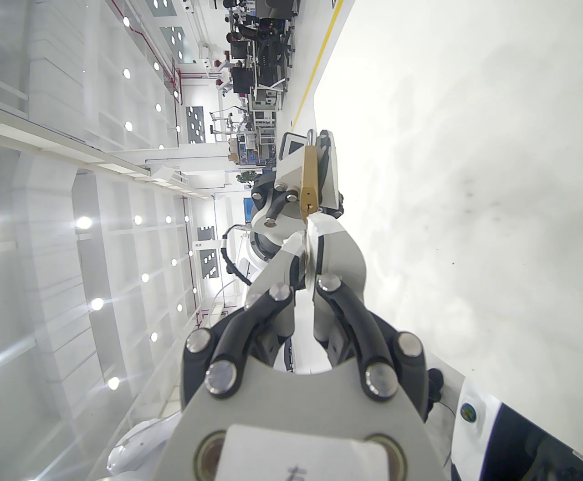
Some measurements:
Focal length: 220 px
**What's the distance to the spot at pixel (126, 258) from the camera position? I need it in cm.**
391.8

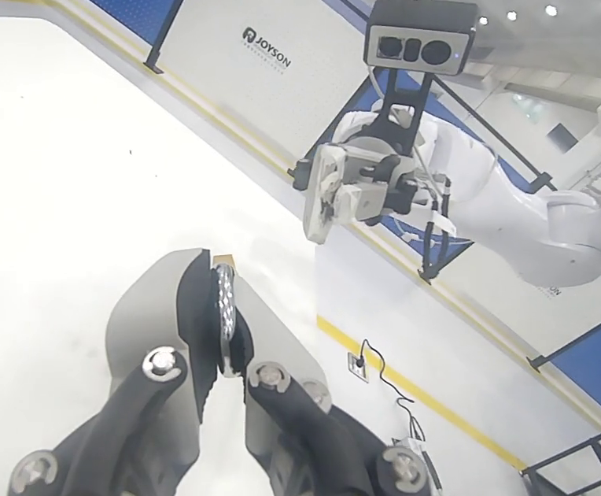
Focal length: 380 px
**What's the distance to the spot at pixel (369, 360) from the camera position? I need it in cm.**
188.2

